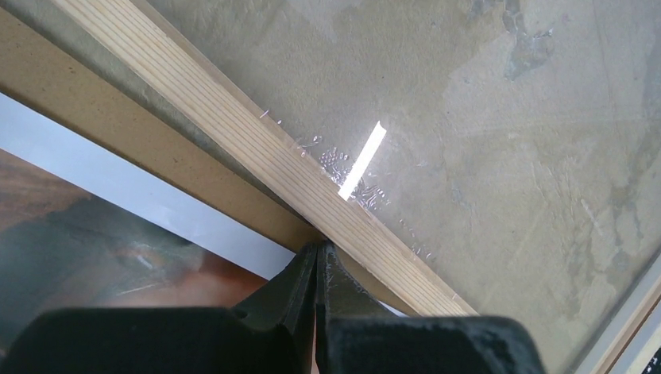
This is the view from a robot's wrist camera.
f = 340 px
[request] Is pixel 299,215 more remote from the camera than pixel 505,341? (Y/N)
[reply] Y.
[request] Estimate how far from the lens pixel 218,233 is. Use cm. Number only.
[reply] 13.6
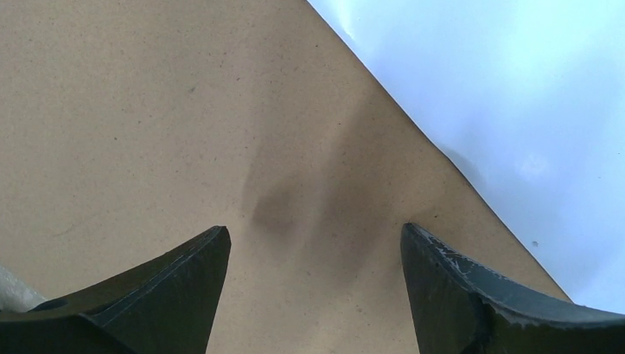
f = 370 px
[request] Is pixel 300,43 more remote from the camera than pixel 159,279? (Y/N)
[reply] Y.
[request] Estimate how far from the lens pixel 75,309 is. Use cm. Number only.
[reply] 7.0
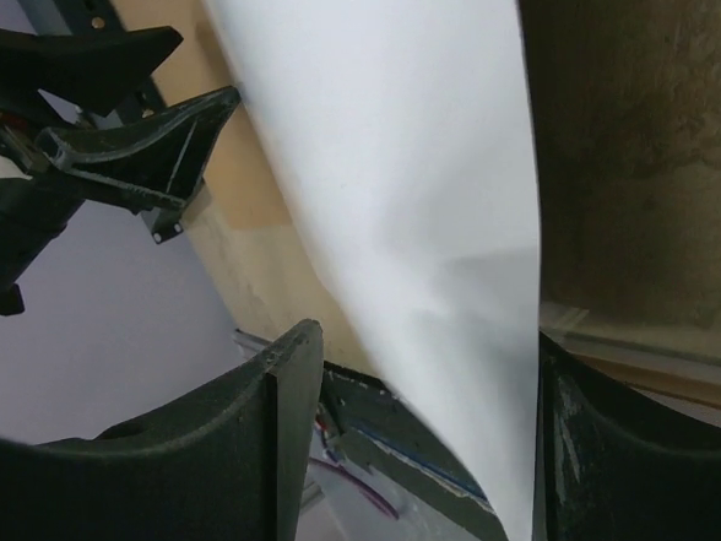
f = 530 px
[request] Is pixel 597,70 more remote from the camera than pixel 592,337? (Y/N)
[reply] N.
[request] Estimate how far from the lens pixel 108,443 is. Use cm. Number only.
[reply] 6.6
